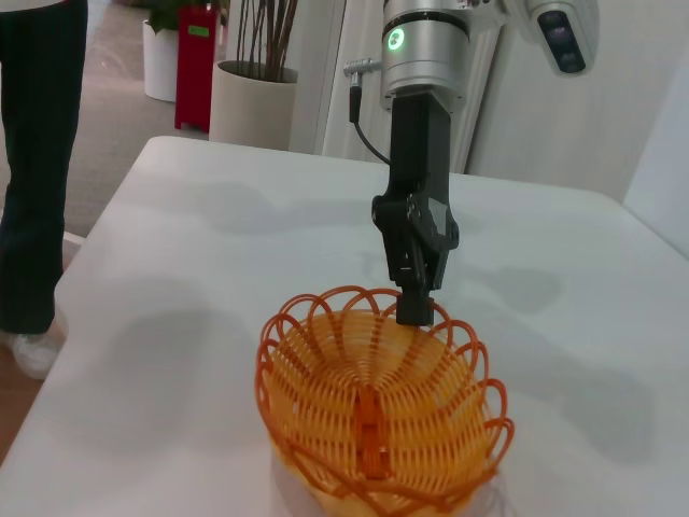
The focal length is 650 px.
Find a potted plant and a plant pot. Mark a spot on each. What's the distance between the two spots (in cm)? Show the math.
Potted plant: pixel (254, 88), depth ~ 209.8 cm
Plant pot: pixel (252, 110), depth ~ 213.9 cm
Difference in the image plane ~ 6.1 cm
Depth difference = 213.9 - 209.8 = 4.1 cm
Total distance = sqrt(difference in the image plane**2 + depth difference**2) = sqrt(6.1**2 + 4.1**2) = 7.3 cm
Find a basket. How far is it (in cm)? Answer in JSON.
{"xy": [377, 415], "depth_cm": 37.4}
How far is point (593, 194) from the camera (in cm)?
86.4
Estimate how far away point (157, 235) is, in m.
0.555
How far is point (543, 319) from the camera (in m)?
0.528
